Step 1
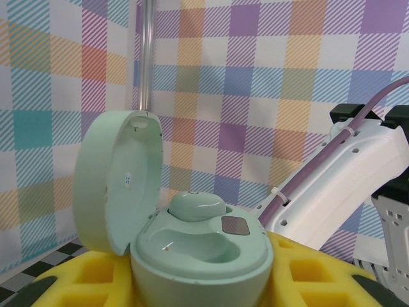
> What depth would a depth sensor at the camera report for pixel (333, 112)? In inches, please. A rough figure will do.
about 11 in
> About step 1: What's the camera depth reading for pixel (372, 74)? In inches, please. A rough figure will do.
about 25 in
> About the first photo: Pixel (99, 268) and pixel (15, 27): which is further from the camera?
pixel (15, 27)
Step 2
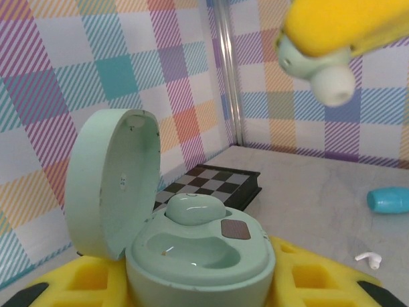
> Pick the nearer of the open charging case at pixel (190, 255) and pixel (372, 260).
the open charging case at pixel (190, 255)
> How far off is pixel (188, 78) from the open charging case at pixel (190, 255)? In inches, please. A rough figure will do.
about 29 in
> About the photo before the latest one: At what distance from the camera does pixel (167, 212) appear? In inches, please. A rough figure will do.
about 3 in
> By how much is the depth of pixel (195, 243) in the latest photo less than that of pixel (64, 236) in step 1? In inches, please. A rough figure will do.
25 in
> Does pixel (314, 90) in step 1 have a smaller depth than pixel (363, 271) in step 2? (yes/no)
no
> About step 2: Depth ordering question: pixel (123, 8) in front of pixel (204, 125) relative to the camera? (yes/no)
yes
